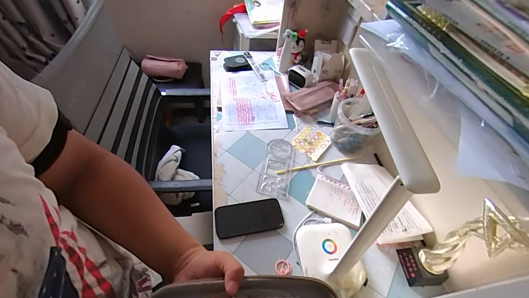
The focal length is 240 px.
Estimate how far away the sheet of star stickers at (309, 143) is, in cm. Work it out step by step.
Edges: (298, 133), (325, 151)
True size across the line of sight ≈ 10.0 cm
Apparent size = √((325 − 298)² + (151 − 133)²) = 32 px
Distance = focal length × true size / apparent size = 240 × 10.0 / 32 = 75.0 cm
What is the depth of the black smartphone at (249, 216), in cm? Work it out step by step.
Edges: (214, 224), (282, 211)
True size across the line of sight ≈ 16.6 cm
Apparent size = √((282 − 214)² + (224 − 211)²) = 69 px
Distance = focal length × true size / apparent size = 240 × 16.6 / 69 = 57.7 cm
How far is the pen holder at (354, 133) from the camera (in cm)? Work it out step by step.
Edges: (339, 103), (367, 145)
True size across the line of sight ≈ 15.2 cm
Apparent size = √((367 − 339)² + (145 − 103)²) = 50 px
Distance = focal length × true size / apparent size = 240 × 15.2 / 50 = 73.0 cm
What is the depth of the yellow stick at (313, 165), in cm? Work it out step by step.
Edges: (275, 173), (360, 156)
True size across the line of sight ≈ 25.2 cm
Apparent size = √((360 − 275)² + (173 − 156)²) = 87 px
Distance = focal length × true size / apparent size = 240 × 25.2 / 87 = 69.5 cm
